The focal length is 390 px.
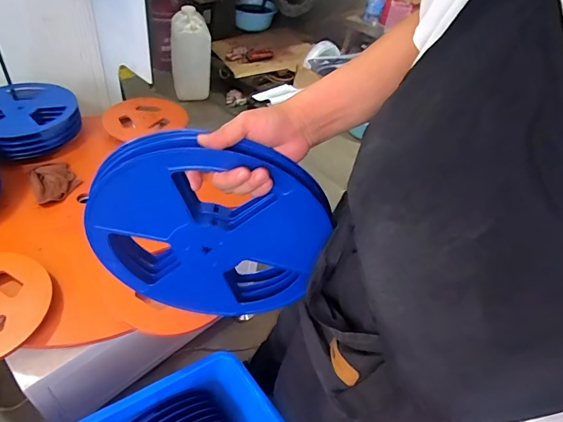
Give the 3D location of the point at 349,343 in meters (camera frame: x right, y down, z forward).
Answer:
(0.069, 0.140, 0.409)

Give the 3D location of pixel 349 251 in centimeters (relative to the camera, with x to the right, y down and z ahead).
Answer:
(7.2, 4.7, 44.4)

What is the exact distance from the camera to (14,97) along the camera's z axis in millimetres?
1142

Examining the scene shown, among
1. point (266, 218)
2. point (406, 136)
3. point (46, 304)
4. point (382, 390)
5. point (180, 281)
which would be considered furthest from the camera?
point (46, 304)

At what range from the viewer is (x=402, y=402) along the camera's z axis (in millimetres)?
377

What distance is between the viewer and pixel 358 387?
0.41m

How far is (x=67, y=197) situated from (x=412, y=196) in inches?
37.77

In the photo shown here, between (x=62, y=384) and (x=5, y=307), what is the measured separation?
0.751 feet

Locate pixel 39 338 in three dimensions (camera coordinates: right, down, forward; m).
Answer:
(-0.474, 0.249, 0.674)

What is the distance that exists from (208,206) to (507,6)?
0.34 m

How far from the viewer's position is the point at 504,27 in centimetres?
23.9

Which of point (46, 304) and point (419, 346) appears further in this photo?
point (46, 304)

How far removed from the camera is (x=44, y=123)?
1.08 m

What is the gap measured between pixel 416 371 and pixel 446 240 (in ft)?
0.28

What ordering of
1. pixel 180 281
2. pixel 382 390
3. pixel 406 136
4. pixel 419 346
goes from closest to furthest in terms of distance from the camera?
pixel 419 346 < pixel 406 136 < pixel 382 390 < pixel 180 281

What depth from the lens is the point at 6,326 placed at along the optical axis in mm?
670

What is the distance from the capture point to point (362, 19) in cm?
263.3

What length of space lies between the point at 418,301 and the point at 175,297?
0.42 metres

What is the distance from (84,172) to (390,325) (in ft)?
3.44

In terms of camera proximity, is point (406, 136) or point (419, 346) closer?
point (419, 346)

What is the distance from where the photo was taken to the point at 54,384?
76.2 cm

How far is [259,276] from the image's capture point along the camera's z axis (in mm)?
636

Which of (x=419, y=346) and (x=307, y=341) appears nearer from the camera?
(x=419, y=346)
